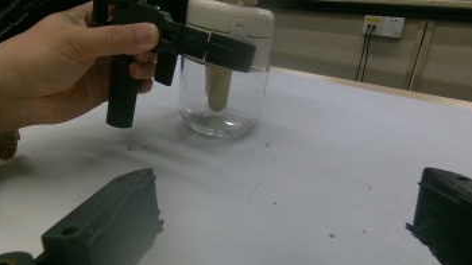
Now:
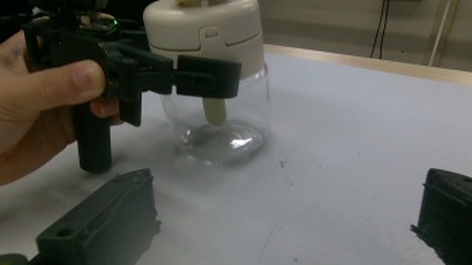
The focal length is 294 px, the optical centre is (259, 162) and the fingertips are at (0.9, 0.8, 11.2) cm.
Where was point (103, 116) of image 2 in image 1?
[137, 78]
